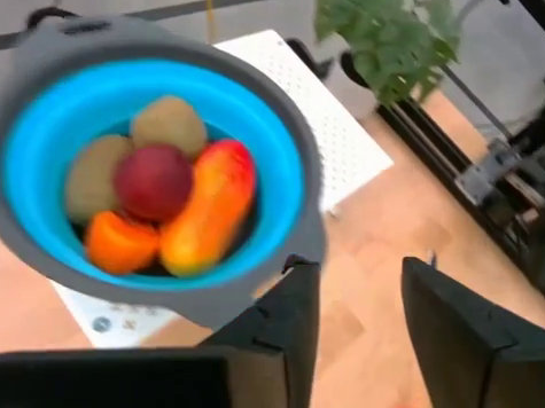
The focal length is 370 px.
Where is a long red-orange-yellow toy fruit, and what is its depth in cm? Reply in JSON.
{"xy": [197, 235], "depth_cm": 23.9}
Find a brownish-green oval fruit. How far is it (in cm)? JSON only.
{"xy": [166, 125], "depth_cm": 25.5}
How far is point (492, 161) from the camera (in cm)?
67.5
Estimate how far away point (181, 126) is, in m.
0.261
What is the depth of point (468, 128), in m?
0.724
